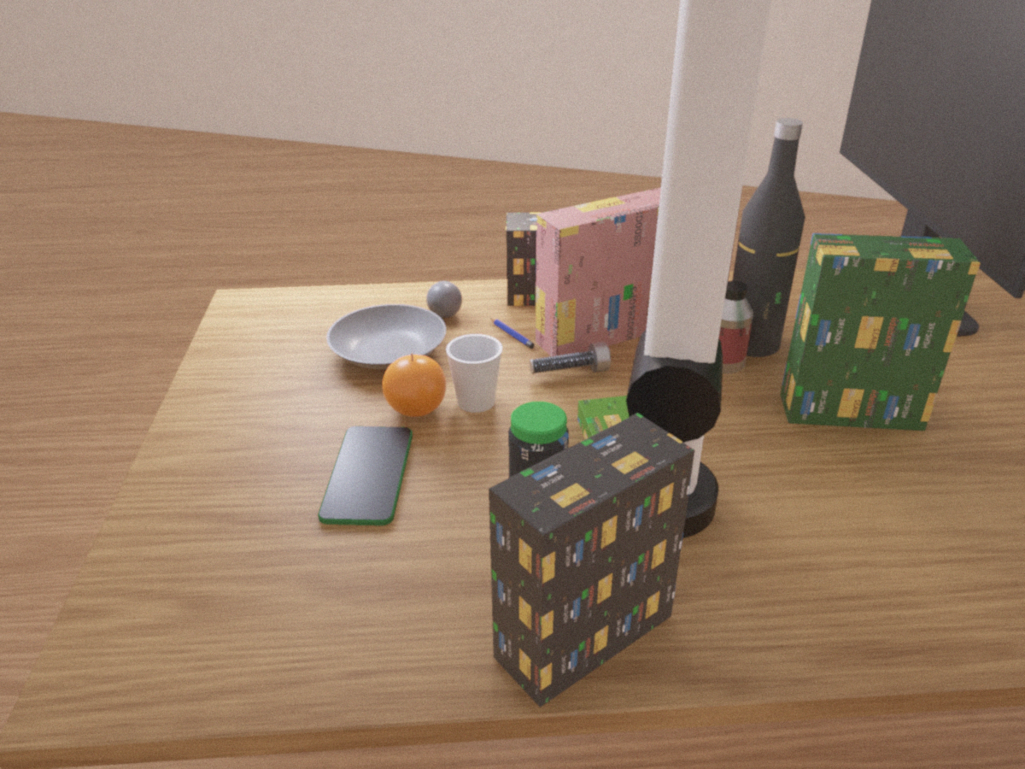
1. Estimate how far from the lens the ball at (x=444, y=299) is. Use centimetres.
118.9 cm
2. What's the camera depth reading for the phone at (x=366, y=477)? Use centimetres.
91.4 cm
3. Depth reading at the bottle at (x=735, y=327)? Use centimetres.
105.7 cm
